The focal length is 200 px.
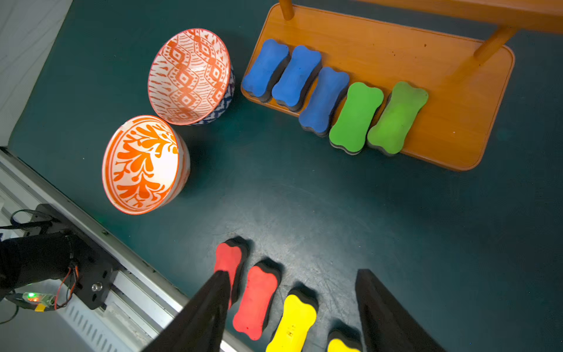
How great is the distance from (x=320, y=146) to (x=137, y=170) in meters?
0.257

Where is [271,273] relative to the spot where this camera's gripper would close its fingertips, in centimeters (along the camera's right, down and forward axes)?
(-2.0, 6.0, 13.7)

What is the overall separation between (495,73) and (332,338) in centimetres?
32.5

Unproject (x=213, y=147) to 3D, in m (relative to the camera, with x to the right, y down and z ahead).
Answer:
(-0.105, -0.035, 0.291)

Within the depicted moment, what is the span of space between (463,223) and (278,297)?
8.75 inches

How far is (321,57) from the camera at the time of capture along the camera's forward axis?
24.2cm

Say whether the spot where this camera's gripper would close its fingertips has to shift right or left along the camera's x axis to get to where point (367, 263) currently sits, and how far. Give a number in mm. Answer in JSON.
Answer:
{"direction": "right", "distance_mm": 91}

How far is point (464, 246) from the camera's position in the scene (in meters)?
0.208

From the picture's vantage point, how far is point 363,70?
9.91 inches

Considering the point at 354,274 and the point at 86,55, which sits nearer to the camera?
the point at 354,274

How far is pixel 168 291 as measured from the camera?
0.276 meters

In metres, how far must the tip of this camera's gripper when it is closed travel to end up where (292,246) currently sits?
0.157

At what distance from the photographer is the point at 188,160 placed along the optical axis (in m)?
0.254

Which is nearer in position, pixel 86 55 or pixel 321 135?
pixel 321 135

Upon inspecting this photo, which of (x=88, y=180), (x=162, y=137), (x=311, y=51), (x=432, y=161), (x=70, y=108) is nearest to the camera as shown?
(x=432, y=161)

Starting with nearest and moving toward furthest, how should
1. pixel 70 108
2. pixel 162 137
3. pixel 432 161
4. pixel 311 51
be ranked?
pixel 432 161 → pixel 311 51 → pixel 162 137 → pixel 70 108

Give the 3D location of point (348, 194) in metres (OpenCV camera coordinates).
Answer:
(0.078, 0.024, 0.240)

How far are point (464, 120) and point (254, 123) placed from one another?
25.0 centimetres

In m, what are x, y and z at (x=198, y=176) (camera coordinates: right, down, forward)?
(-0.126, 0.005, 0.290)

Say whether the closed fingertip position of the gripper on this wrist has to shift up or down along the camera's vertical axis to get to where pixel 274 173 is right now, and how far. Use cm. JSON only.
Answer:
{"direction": "up", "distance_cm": 5.0}

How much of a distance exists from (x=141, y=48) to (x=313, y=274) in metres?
0.445

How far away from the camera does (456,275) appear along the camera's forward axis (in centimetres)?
20.7

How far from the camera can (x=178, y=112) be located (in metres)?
0.271

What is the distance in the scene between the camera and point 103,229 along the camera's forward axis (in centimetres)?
31.9

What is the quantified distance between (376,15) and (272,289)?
1.146 ft

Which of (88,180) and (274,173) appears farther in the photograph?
(88,180)

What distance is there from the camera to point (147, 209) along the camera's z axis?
240 millimetres
